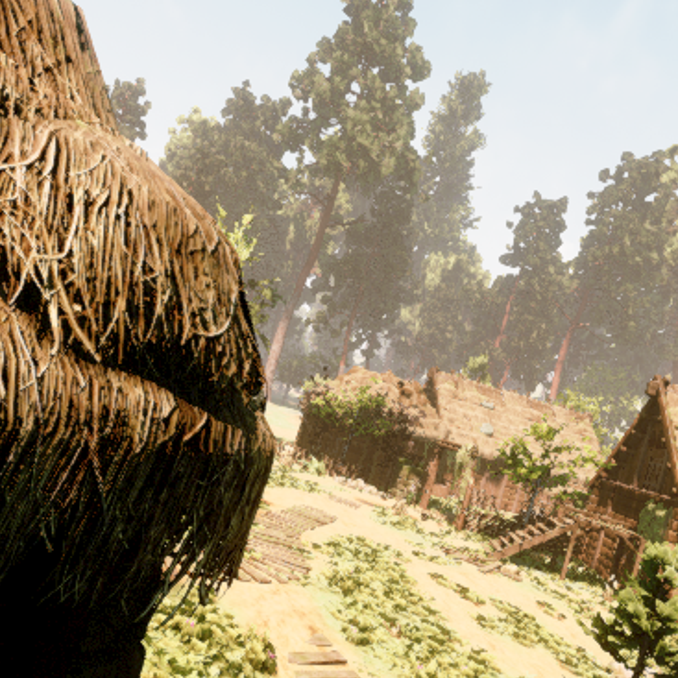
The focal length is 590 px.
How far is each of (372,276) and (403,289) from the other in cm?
577

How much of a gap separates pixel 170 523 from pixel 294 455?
31.7 m

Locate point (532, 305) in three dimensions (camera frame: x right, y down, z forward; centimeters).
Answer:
(2451, -403, 7976)

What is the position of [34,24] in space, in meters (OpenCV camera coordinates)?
(-1.22, -1.25, 2.32)

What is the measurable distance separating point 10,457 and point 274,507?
18822 millimetres

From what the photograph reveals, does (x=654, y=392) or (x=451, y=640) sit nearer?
(x=451, y=640)

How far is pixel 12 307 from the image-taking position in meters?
1.41

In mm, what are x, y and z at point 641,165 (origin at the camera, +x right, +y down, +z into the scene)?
(37151, -21327, 79619)

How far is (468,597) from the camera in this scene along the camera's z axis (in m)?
15.8

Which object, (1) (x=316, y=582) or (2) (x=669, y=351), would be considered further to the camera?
(2) (x=669, y=351)

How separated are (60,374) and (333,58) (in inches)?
2947

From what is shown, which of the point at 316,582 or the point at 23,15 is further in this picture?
the point at 316,582

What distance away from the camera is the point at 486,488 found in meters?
38.9

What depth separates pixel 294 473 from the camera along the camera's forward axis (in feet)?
92.3

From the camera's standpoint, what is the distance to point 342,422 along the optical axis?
3176 centimetres

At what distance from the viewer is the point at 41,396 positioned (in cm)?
140

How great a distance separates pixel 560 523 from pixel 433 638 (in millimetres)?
10365

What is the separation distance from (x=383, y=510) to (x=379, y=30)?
2509 inches

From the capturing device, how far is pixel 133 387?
1.68 meters

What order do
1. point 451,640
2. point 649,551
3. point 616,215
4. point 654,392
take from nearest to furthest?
point 649,551 → point 451,640 → point 654,392 → point 616,215

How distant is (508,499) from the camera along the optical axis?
128 ft

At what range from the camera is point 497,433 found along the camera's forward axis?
40086 millimetres

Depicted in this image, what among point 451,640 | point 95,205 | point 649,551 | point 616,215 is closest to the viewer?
point 95,205
